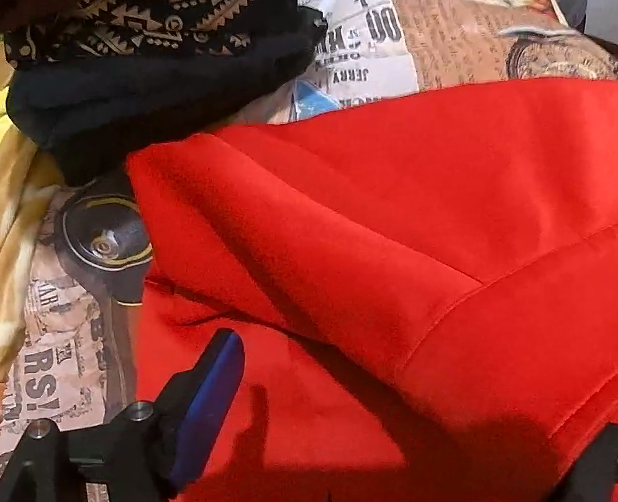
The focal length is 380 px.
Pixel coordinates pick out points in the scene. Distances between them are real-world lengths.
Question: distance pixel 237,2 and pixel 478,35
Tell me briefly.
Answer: 23.6 centimeters

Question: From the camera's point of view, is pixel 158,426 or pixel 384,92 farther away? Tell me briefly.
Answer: Pixel 384,92, I'd say.

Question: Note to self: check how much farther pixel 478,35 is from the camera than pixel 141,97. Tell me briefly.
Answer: Depth difference is 4.9 centimeters.

